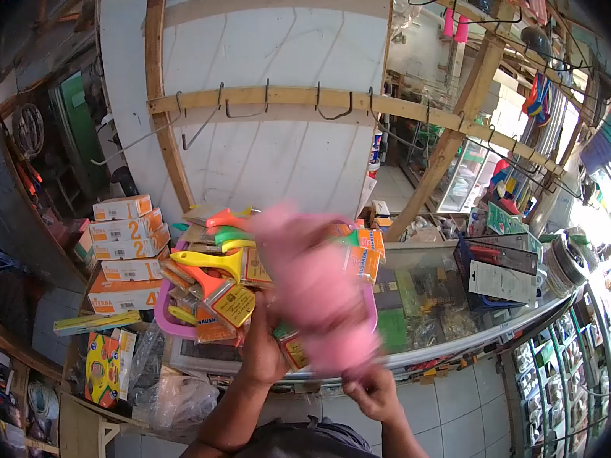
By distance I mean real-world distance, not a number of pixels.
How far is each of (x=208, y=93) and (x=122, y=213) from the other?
1.341 ft

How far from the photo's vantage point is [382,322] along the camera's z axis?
664 mm

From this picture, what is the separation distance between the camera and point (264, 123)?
49.8cm

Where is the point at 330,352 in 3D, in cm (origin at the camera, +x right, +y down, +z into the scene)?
(3.0, 14.1, 24.3)

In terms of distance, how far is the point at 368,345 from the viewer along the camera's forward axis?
0.25 m

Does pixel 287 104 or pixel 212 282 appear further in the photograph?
pixel 287 104

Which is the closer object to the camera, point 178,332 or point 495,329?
point 178,332

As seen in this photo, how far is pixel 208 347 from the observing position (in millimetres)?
454

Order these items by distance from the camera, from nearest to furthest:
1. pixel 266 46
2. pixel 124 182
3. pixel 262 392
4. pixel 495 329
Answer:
pixel 262 392 → pixel 266 46 → pixel 495 329 → pixel 124 182

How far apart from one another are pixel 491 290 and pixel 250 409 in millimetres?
627

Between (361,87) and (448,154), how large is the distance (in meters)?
0.32

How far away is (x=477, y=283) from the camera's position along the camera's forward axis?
1.609 ft

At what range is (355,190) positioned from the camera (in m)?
0.63

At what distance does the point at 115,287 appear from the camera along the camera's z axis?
483 mm

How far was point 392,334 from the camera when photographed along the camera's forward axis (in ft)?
2.14

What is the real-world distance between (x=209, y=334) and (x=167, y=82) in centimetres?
54.1

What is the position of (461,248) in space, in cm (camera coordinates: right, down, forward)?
(49.8, 5.9, 62.7)

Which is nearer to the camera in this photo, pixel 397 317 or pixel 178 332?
pixel 178 332

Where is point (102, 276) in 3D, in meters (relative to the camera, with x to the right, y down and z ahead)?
(-0.626, 0.143, 0.513)

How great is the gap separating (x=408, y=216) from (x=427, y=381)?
109.9 cm

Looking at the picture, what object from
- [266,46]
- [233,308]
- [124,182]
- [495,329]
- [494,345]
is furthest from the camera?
[494,345]

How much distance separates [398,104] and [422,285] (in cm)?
63.3

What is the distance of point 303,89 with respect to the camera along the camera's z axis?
413 mm
